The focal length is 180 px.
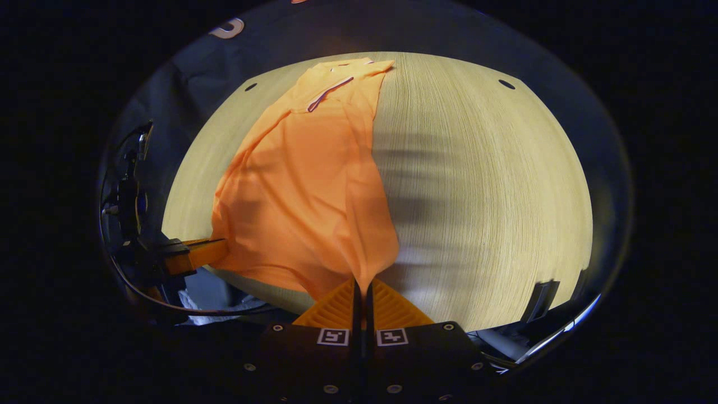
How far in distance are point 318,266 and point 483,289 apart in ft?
0.67

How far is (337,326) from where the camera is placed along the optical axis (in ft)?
0.26

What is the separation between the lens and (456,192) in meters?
0.20

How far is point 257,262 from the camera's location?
0.21 meters

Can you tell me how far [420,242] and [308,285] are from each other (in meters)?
0.14

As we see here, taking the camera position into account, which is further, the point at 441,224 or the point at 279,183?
the point at 279,183

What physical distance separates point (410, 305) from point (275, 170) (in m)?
0.26

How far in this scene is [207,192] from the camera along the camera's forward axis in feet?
0.89

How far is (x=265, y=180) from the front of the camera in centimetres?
24.4

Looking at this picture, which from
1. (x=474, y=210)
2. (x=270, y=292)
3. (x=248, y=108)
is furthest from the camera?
(x=248, y=108)

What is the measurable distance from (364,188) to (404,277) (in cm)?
12.6

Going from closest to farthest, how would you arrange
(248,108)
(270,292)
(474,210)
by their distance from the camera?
1. (474,210)
2. (270,292)
3. (248,108)

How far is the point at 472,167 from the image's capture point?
0.666 ft

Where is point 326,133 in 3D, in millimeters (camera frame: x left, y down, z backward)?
(50, -125, -249)

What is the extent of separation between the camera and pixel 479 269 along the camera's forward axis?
166 mm

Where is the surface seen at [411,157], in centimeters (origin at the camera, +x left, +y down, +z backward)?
(-6.8, -7.3, -22.4)

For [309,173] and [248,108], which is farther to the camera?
[248,108]

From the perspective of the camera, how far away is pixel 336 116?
256mm

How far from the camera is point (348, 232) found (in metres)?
0.20

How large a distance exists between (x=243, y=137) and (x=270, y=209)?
22.3 centimetres

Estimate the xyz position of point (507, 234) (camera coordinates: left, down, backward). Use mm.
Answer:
(-187, 40, -168)

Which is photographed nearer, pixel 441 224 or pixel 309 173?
pixel 441 224

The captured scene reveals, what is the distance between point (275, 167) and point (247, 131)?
0.574ft
